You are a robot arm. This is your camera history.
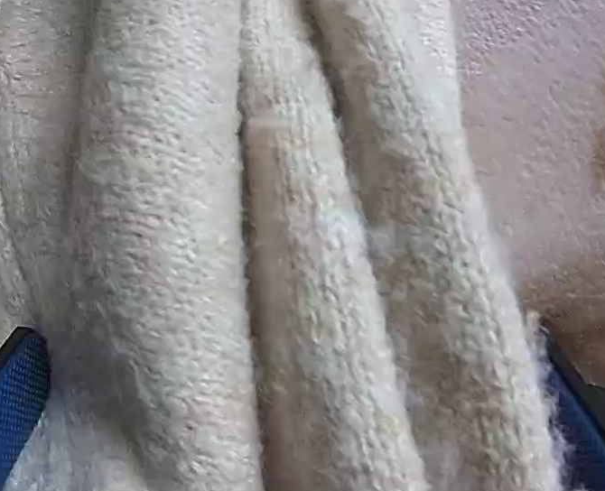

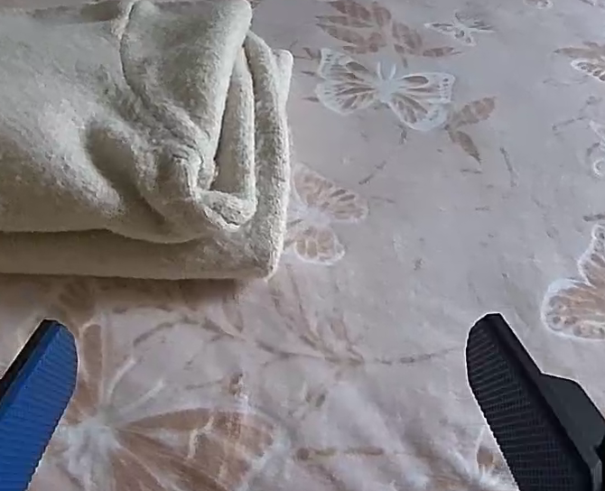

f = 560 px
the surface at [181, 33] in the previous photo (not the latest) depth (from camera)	9.3 cm.
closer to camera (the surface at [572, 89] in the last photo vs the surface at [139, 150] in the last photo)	The surface at [139, 150] in the last photo.
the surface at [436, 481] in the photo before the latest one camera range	9.3 cm.
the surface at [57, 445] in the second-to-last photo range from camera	10.0 cm.
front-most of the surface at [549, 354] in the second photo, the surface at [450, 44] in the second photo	The surface at [549, 354] in the second photo.
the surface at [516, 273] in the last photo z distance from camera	30.0 cm.
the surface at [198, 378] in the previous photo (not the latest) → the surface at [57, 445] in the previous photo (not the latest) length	3.9 cm.
